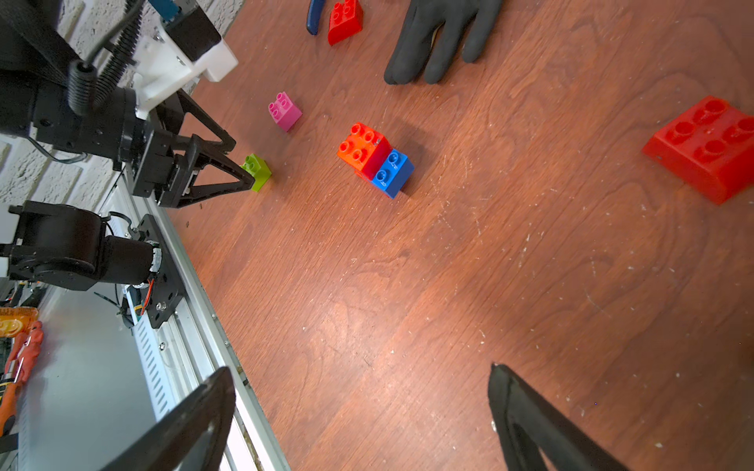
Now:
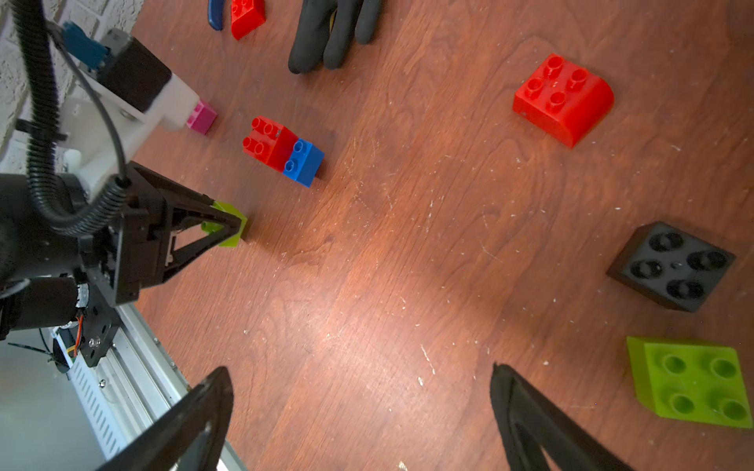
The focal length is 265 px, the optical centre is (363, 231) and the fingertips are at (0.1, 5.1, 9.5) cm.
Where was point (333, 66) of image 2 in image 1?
[433, 81]
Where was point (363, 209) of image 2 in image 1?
[446, 229]
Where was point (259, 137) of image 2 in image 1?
[358, 143]
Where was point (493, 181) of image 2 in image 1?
[609, 226]
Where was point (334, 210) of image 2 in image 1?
[413, 225]
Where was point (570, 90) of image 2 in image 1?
[729, 139]
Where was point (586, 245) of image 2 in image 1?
[729, 319]
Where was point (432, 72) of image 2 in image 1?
[544, 98]
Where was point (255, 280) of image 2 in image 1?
[320, 280]
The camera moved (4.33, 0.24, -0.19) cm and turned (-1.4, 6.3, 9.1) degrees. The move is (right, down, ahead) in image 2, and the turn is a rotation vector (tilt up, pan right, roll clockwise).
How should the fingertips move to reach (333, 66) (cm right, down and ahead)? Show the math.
In image 1: (433, 81)
Lens distortion: small
Without the rotation = (433, 81) rotated by (1.4, -6.3, -9.1) degrees = (379, 68)
Disparity in x = 379 - 333 = 46 px
Pixels from centre = 379 - 363 = 16 px
Depth = (focal length × move right - pixels from centre × move ahead) / disparity = (265 × 4.33 - 16 × (-0.19)) / 46 = (1147.45 - (-3.04)) / 46 = 1150.49 / 46 = 25.0 cm
Right of the camera ≈ -2.8 cm
Down from the camera ≈ -14.5 cm
From the fingertips = (right, down, depth) - fingertips = (-2.8, -14.5, 25.0) - (0.1, 5.1, 9.5) = (-2.9, -19.6, 15.5) cm
Between the fingers? no
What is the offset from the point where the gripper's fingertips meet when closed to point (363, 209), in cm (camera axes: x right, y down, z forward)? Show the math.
In image 1: (446, 229)
Lens distortion: small
Without the rotation = (446, 229) rotated by (1.4, -6.3, -9.1) degrees = (413, 212)
Disparity in x = 413 - 363 = 50 px
Pixels from centre = 413 - 363 = 50 px
Depth = (focal length × move right - pixels from centre × move ahead) / disparity = (265 × 4.33 - 50 × (-0.19)) / 50 = (1147.45 - (-9.5)) / 50 = 1156.95 / 50 = 23.1 cm
Right of the camera ≈ -0.1 cm
Down from the camera ≈ -1.8 cm
From the fingertips = (right, down, depth) - fingertips = (-0.1, -1.8, 23.1) - (0.1, 5.1, 9.5) = (-0.2, -6.9, 13.6) cm
Between the fingers? no
